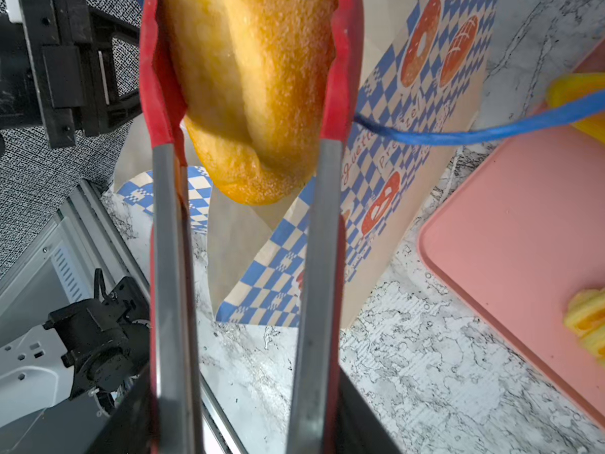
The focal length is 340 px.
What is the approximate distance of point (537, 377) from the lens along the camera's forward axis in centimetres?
37.3

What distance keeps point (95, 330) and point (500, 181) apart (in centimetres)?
46.3

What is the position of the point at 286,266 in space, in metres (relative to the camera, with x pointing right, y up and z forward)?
(-0.010, -0.019, 0.189)

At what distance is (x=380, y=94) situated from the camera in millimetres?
182

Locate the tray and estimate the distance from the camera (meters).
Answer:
(535, 233), 0.389 meters

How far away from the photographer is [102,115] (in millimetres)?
170

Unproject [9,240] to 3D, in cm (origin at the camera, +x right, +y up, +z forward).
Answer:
(-53.4, -2.6, 54.5)

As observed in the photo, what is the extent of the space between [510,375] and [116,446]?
15.59 inches

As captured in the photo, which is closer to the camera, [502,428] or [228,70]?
[228,70]

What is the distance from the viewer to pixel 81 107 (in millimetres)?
158

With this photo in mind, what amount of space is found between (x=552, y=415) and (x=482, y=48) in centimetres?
31.0

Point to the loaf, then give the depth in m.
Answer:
[256,27], 0.091 m

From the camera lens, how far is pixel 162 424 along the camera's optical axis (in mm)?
70

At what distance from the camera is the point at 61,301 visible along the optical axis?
0.532 metres

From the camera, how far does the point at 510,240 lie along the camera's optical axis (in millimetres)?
393

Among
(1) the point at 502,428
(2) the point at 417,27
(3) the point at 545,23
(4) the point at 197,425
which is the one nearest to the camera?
(4) the point at 197,425

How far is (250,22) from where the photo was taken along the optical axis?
90 millimetres

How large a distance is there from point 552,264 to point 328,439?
0.386m

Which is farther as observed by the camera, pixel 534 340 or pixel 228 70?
pixel 534 340
